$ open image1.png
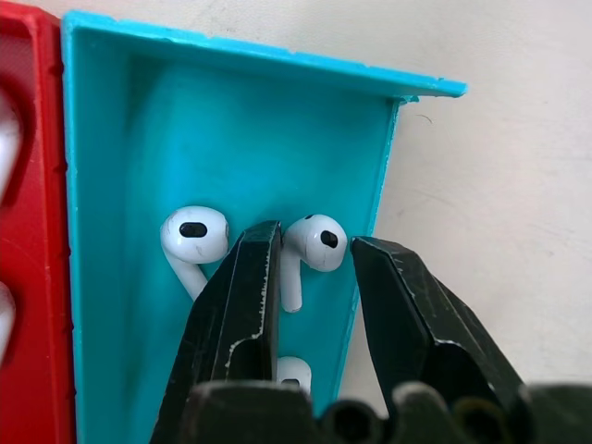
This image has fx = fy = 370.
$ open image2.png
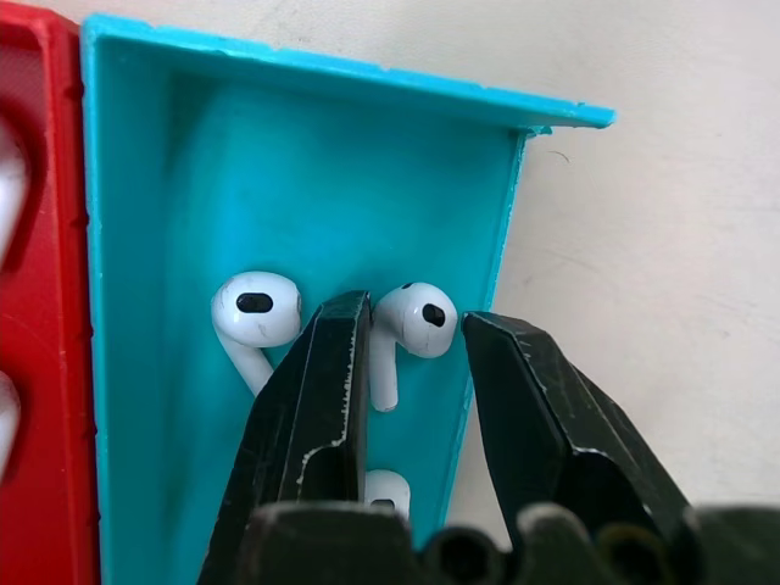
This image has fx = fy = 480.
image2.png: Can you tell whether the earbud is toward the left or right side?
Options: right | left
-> left
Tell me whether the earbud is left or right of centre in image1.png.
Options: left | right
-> left
